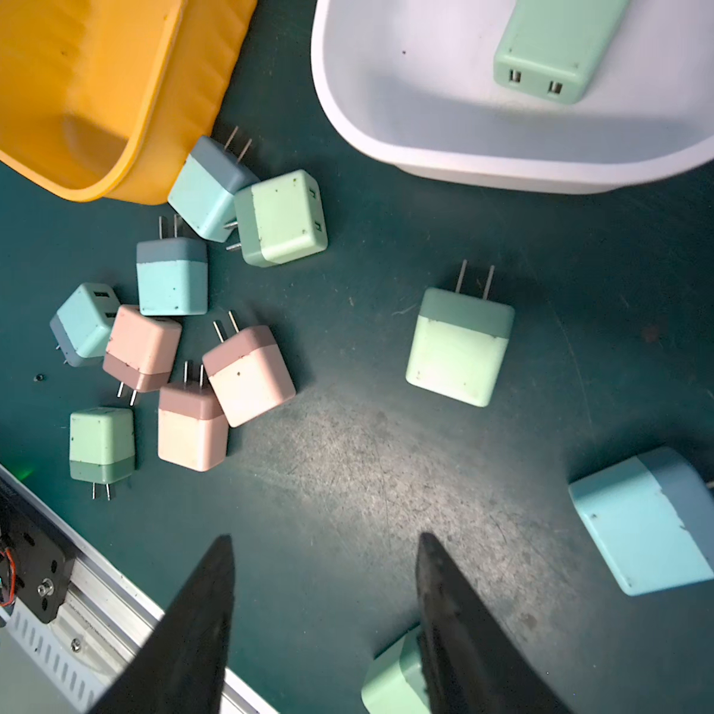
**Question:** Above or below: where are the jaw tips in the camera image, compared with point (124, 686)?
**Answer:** above

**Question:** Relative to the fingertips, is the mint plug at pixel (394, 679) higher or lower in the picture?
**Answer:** lower

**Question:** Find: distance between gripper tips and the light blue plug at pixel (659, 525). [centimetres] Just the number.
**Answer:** 14.8

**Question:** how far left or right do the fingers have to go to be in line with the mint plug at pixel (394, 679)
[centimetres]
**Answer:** 3.5 to the right

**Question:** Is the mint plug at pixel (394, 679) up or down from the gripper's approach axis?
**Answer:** down

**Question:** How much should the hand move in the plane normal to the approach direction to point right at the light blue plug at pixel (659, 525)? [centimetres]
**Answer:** 13.1 to the right, 4.5 down

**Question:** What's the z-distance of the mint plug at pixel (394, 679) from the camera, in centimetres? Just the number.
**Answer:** 20.3

